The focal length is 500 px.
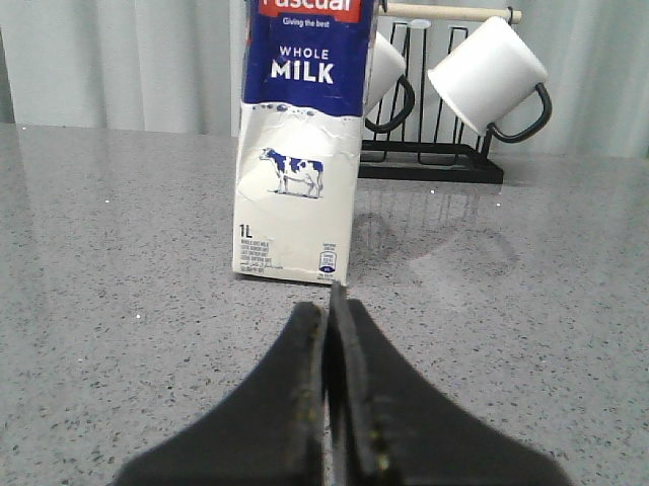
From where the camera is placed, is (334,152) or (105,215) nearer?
(334,152)

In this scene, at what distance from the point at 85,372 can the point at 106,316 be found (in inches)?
1.87

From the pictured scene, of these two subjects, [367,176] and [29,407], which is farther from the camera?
[367,176]

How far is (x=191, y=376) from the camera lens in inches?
9.34

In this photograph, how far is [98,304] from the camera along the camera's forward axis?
0.290 m

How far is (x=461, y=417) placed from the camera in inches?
2.61

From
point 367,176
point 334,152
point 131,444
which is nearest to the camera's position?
point 131,444

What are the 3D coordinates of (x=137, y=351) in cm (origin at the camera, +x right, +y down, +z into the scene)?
(-9.4, 6.5, 25.2)

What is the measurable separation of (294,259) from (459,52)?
1.039 feet

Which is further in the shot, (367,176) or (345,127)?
(367,176)

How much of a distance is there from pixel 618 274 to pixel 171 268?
1.044ft

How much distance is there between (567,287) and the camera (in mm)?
346

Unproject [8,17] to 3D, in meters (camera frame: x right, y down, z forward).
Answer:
(-0.398, -0.258, 0.633)

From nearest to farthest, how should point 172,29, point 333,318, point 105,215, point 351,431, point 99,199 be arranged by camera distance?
1. point 351,431
2. point 333,318
3. point 105,215
4. point 99,199
5. point 172,29

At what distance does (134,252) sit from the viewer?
354 millimetres

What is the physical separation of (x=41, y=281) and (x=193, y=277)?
0.294 ft

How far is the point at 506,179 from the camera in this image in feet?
1.924

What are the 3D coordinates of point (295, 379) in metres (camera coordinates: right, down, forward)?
(-0.005, 0.024, 0.078)

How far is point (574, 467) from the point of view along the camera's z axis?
0.202 meters

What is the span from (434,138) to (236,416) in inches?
25.42

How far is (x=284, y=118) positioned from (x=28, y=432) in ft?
0.627

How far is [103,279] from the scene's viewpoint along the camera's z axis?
316 millimetres

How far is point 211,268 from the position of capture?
13.24 inches
